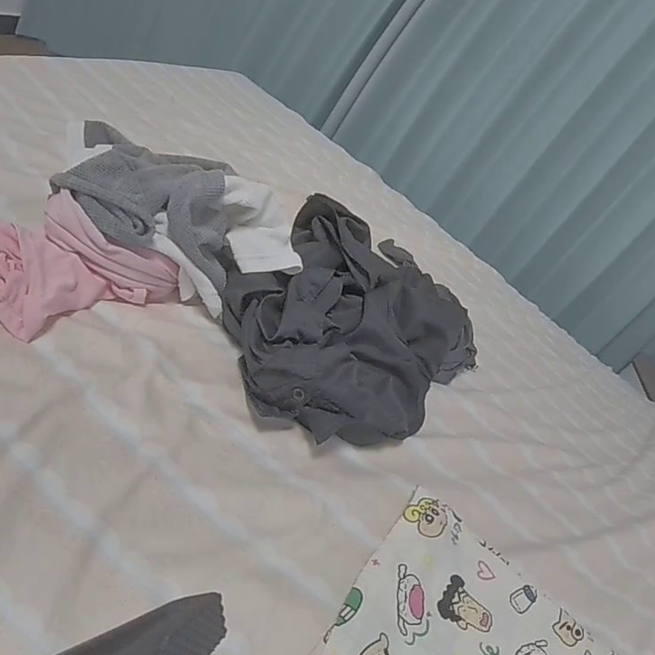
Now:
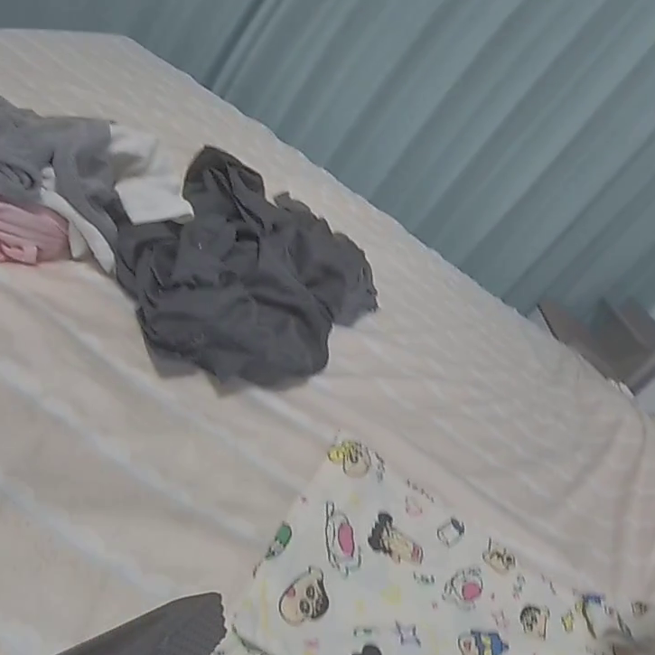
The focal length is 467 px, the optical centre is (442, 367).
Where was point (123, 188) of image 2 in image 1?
[234, 237]
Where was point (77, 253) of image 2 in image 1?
[185, 297]
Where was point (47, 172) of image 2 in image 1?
[160, 217]
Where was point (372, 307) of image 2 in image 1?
[470, 365]
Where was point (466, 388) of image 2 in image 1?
[556, 453]
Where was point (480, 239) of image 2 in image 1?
[578, 293]
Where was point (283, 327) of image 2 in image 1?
[382, 387]
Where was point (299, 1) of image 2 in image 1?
[409, 47]
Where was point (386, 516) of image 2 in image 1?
[458, 580]
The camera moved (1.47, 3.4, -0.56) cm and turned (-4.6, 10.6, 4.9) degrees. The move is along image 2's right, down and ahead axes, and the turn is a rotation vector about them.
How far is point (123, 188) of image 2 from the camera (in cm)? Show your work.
In image 1: (234, 237)
Lens distortion: too large to triangulate
Depth ≈ 39.9 cm
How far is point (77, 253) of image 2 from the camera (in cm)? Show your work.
In image 1: (185, 297)
Lens distortion: too large to triangulate
Depth ≈ 39.2 cm
